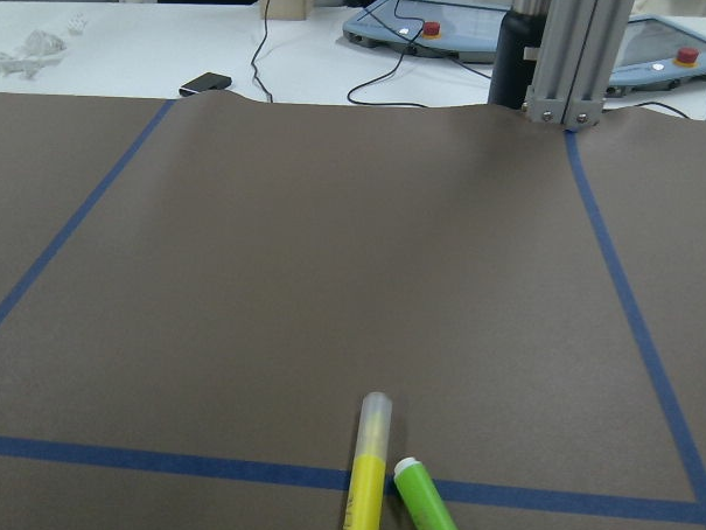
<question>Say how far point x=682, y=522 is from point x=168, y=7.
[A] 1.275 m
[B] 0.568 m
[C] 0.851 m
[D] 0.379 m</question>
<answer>[A]</answer>
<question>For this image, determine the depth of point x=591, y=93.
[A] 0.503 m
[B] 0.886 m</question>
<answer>[A]</answer>
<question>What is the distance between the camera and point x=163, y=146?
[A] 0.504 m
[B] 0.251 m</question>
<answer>[A]</answer>
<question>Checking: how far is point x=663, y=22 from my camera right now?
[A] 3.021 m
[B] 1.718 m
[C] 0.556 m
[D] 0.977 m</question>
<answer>[D]</answer>
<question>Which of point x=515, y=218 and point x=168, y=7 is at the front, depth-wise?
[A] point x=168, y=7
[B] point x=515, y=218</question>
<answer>[B]</answer>
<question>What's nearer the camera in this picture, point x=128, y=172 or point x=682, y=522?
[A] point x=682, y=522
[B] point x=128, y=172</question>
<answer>[A]</answer>
